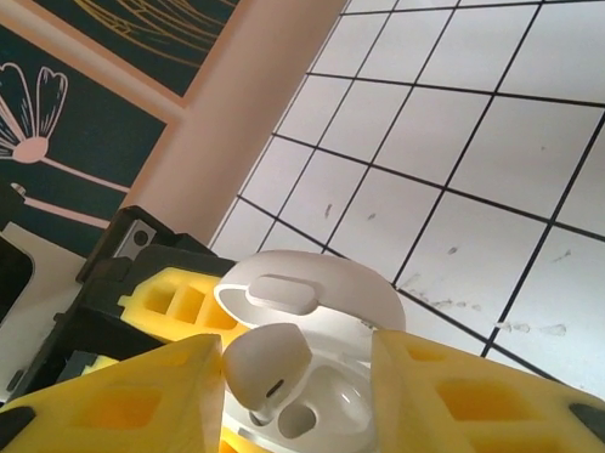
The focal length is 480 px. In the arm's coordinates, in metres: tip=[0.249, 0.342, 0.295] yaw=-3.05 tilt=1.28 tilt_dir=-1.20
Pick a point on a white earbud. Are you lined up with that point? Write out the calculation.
White earbud: at (269, 360)
Where the gripper would land if lowered vertically: (303, 358)
Error right in the image ≈ -0.005 m
Error up in the image ≈ 0.000 m
Image right, in the arm's axes = (cos(yaw), sin(yaw)) = (cos(-3.05), sin(-3.05)) = (-0.996, -0.091)
Image up, in the arm's axes = (-sin(yaw), cos(yaw)) = (0.091, -0.996)
Move = error right × image right + error up × image up = -0.005 × (-0.996, -0.091) + 0.000 × (0.091, -0.996) = (0.005, 0.000) m
New position = tip + move = (0.249, 0.342) + (0.005, 0.000) = (0.254, 0.342) m
Distance to move = √(0.005² + 0.000²) = 0.005 m
Lined up (within 0.02 m)? 0.005 < 0.02, so yes
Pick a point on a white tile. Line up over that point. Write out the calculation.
White tile: at (520, 162)
Where the gripper would land if lowered vertically: (303, 358)
Error right in the image ≈ 0.000 m
Error up in the image ≈ 0.230 m
Image right, in the arm's axes = (cos(yaw), sin(yaw)) = (cos(-3.05), sin(-3.05)) = (-0.996, -0.091)
Image up, in the arm's axes = (-sin(yaw), cos(yaw)) = (0.091, -0.996)
Move = error right × image right + error up × image up = 0.000 × (-0.996, -0.091) + 0.230 × (0.091, -0.996) = (0.021, -0.229) m
New position = tip + move = (0.249, 0.342) + (0.021, -0.229) = (0.270, 0.113) m
Distance to move = √(0.021² + (-0.229)²) = 0.230 m
Already lined up (within 0.02 m)? 0.230 ≥ 0.02, so no
